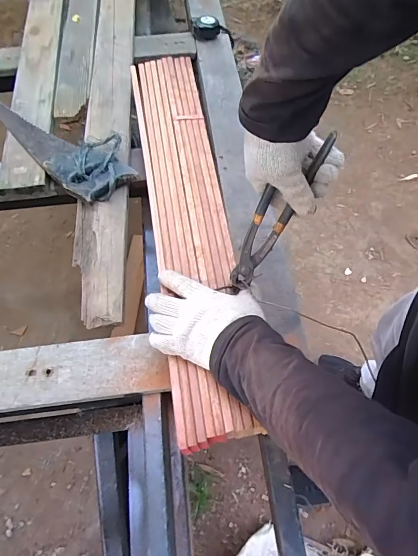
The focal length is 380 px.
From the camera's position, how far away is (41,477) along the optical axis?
1.174 m

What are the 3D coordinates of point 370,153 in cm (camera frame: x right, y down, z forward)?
(77.1, -59.3, 182.3)

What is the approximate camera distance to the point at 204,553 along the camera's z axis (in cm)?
101.0

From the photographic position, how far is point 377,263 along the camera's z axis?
1.498m

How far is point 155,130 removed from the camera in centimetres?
72.6

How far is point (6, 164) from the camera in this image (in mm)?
753

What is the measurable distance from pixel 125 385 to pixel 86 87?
2.320ft

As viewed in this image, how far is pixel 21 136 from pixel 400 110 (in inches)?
76.03

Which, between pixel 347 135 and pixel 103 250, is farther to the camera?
pixel 347 135

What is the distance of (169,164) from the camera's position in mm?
675

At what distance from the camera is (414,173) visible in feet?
5.632

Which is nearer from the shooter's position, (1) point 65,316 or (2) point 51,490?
(2) point 51,490

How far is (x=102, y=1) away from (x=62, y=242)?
2.972ft

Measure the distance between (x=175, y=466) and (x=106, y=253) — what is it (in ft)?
1.148

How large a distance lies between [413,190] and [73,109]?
1.463 m

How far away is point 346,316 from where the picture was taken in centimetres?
137.8

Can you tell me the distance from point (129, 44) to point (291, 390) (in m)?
0.963

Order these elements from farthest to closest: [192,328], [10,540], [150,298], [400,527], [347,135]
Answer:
[347,135] > [10,540] > [150,298] > [192,328] > [400,527]

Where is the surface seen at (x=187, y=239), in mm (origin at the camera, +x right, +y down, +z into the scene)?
(-34, -60, 591)

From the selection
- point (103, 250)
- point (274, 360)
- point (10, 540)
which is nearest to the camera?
point (274, 360)

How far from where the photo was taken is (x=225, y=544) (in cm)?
102.4

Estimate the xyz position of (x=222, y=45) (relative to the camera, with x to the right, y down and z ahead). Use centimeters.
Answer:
(3.5, -60.4, 100.0)

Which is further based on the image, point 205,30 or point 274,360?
point 205,30
